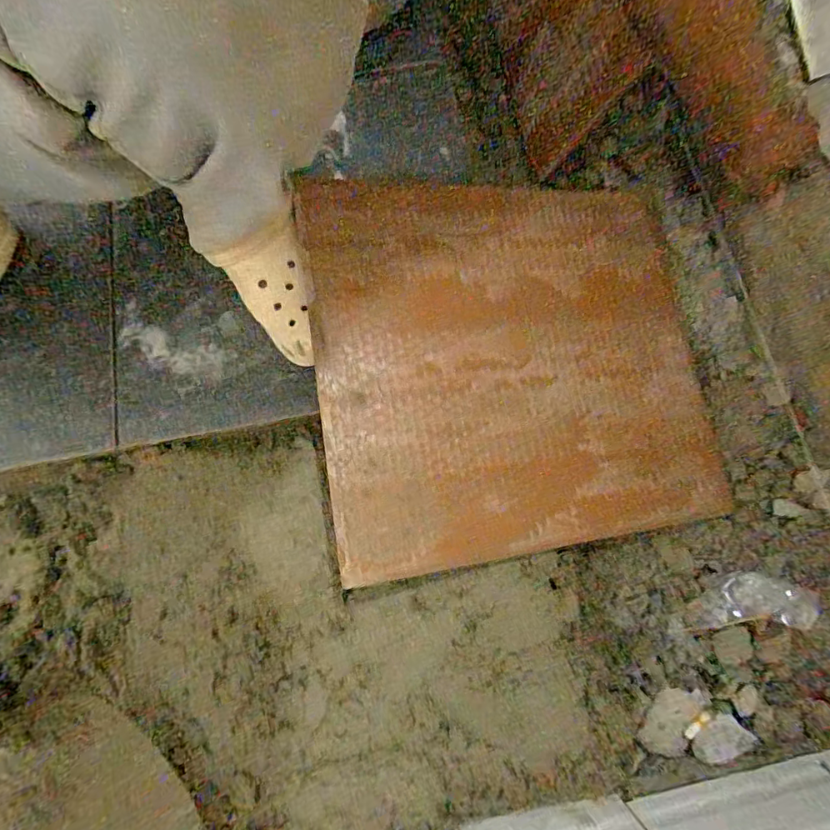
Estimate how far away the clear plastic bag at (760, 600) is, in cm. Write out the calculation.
Edge pixels: (700, 601), (819, 603)
Physical size ≈ 11.4 cm
Size in pixels = √((819 − 700)² + (603 − 601)²) = 119 px
Focal length ≈ 490 px
Depth = focal length × physical size ÷ size in pixels = 490 × 11.4 ÷ 119 = 46.9 cm
